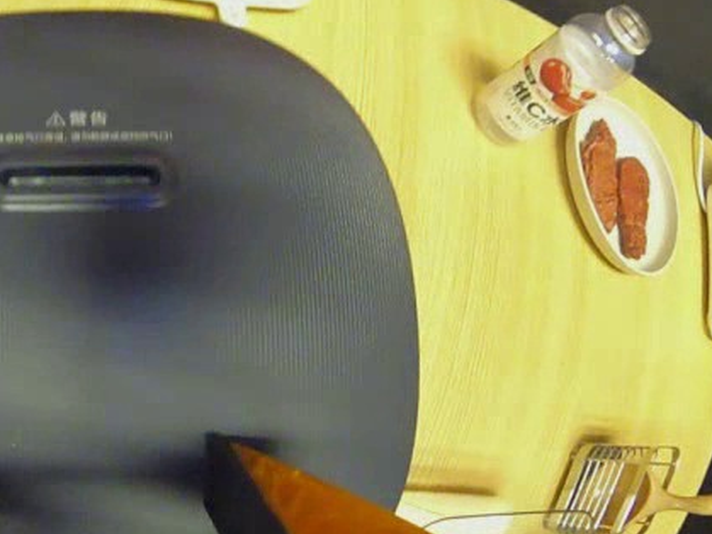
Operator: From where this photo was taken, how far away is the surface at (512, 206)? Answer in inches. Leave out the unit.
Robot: 18.1
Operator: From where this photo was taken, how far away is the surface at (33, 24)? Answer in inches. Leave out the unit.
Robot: 5.7
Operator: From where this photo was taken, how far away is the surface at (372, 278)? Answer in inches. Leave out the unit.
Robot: 7.2
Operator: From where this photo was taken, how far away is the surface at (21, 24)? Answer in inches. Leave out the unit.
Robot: 5.6
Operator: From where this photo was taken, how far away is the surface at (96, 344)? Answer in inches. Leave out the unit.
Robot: 5.5
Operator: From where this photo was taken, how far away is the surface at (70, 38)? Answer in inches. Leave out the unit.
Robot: 5.9
